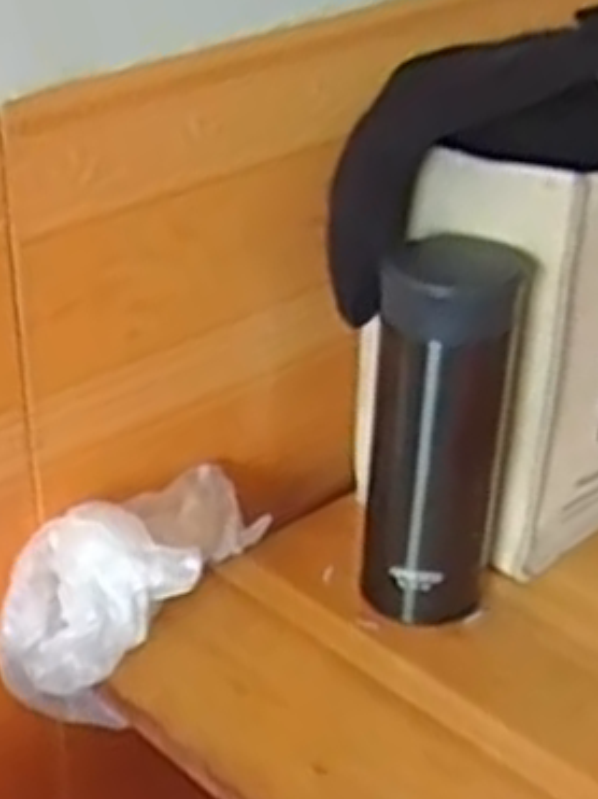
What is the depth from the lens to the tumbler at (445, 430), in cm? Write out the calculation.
Edges: (462, 235), (403, 622)
Physical size parallel to the image plane ~ 19.7 cm
Apparent size = sqrt((462 - 403)**2 + (622 - 235)**2) = 391 px
Focal length ~ 1370 px
Depth = focal length * physical size / apparent size = 1370 * 19.7 / 391 = 69.0 cm
